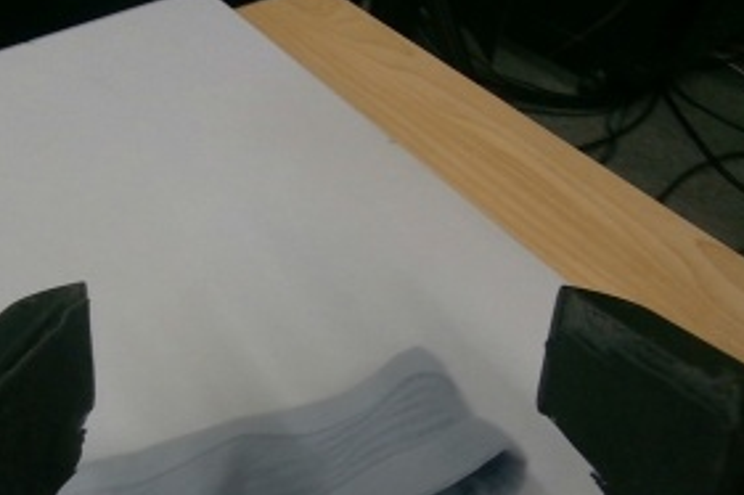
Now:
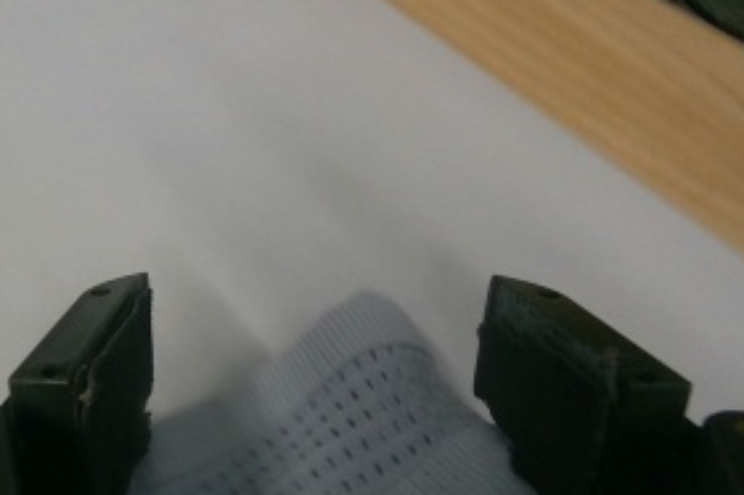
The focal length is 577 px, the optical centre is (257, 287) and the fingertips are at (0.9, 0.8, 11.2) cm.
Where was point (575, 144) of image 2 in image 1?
[557, 279]
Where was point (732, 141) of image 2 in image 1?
[678, 288]
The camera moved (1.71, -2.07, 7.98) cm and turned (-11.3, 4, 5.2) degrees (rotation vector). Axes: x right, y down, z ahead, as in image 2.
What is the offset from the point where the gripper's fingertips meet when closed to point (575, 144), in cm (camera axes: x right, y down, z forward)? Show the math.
Same point in image 1: (557, 279)
Lens distortion: small
Corrected for the turn = (557, 279) rotated by (11.3, -4, -5.2) degrees = (508, 140)
Disparity in x = 508 - 575 = -67 px
Pixels from centre = 508 - 257 = 251 px
Depth = (focal length · move right - pixels from centre · move ahead) / disparity = (577 · 1.71 - 251 · 7.98) / (-67) = (986.67 - 2002.98) / (-67) = -1016.31 / (-67) = 15.2 cm
Right of the camera = (x - centre x) · depth / focal length = (575 - 257) · 15.2 / 577 = 8.4 cm
Down from the camera = (y - centre y) · depth / focal length = (144 - 287) · 15.2 / 577 = -3.8 cm
Offset = (right, down, depth) - fingertips = (8.4, -3.8, 15.2) - (0.9, 0.8, 11.2) = (7.5, -4.6, 4.0) cm
If I closed now, would that point be between the fingertips? no
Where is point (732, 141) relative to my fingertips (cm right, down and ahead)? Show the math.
Same point in image 1: (678, 288)
Lens distortion: small
Corrected for the turn = (678, 288) rotated by (11.3, -4, -5.2) degrees = (622, 140)
Disparity in x = 622 - 732 = -110 px
Pixels from centre = 622 - 257 = 365 px
Depth = (focal length · move right - pixels from centre · move ahead) / disparity = (577 · 1.71 - 365 · 7.98) / (-110) = (986.67 - 2912.7) / (-110) = -1926.03 / (-110) = 17.5 cm
Right of the camera ≈ 14.6 cm
Down from the camera ≈ -4.5 cm
Offset = (right, down, depth) - fingertips = (14.6, -4.5, 17.5) - (0.9, 0.8, 11.2) = (13.7, -5.3, 6.3) cm
If I closed now, would that point be between the fingertips? no
